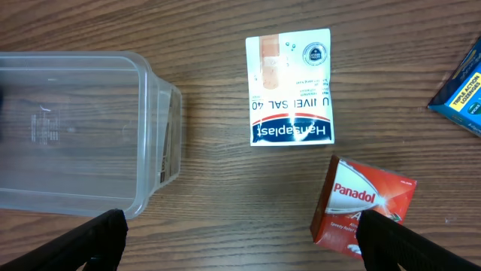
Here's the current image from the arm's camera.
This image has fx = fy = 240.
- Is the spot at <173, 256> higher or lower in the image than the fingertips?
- lower
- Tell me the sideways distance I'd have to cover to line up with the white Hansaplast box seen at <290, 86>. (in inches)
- 1.9 in to the right
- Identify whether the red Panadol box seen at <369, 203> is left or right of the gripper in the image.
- right
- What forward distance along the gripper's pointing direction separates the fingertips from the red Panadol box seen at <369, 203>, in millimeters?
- about 108 mm
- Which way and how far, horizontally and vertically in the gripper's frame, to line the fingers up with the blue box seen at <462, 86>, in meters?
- 0.194 m to the right and 0.022 m up
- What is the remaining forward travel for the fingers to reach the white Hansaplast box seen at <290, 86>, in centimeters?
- about 15.7 cm
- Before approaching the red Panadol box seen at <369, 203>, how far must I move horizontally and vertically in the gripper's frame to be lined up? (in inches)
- 4.8 in to the right and 3.2 in down
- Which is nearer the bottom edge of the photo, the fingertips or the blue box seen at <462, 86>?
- the fingertips
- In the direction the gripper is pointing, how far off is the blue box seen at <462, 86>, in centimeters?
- about 13.8 cm
